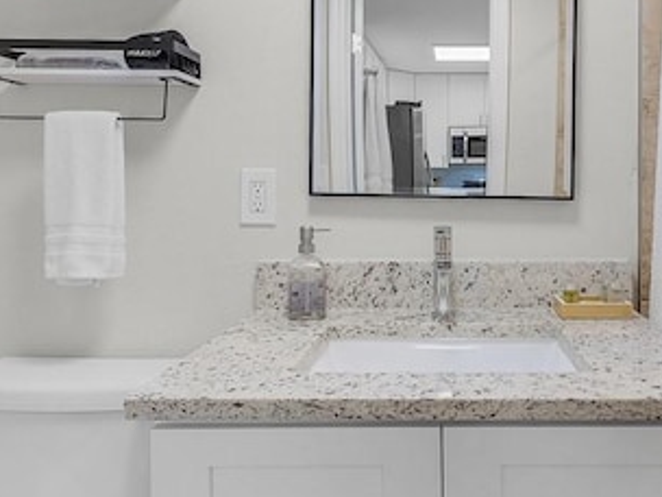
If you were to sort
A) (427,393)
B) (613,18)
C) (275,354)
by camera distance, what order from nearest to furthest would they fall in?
(427,393)
(275,354)
(613,18)

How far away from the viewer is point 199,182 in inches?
73.6

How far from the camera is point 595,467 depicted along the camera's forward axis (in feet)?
3.71

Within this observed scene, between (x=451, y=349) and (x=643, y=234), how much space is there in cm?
53

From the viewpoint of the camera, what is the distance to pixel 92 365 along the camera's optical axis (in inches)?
72.1

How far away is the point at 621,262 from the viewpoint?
1.75 meters

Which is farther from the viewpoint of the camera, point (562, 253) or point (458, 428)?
point (562, 253)

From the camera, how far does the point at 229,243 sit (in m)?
1.88

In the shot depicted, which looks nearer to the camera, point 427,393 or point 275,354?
point 427,393

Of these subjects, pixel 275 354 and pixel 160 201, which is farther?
pixel 160 201

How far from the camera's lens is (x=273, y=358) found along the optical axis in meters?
1.38

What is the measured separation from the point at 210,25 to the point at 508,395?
1.13 m

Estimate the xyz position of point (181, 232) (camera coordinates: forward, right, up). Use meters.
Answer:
(1.88, -0.33, 0.04)

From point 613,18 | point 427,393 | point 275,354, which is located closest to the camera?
point 427,393

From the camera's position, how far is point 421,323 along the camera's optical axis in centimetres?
166

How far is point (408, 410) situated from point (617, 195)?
91 cm

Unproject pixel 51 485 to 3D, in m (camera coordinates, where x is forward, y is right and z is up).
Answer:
(1.67, -0.52, -0.44)

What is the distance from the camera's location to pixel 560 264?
69.6 inches

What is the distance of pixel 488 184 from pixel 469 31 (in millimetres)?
336

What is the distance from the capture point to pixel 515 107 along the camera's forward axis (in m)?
1.76

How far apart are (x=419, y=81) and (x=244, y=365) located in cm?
77

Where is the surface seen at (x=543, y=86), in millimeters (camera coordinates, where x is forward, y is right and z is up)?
(1741, 463, 354)

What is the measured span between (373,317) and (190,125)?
59 cm
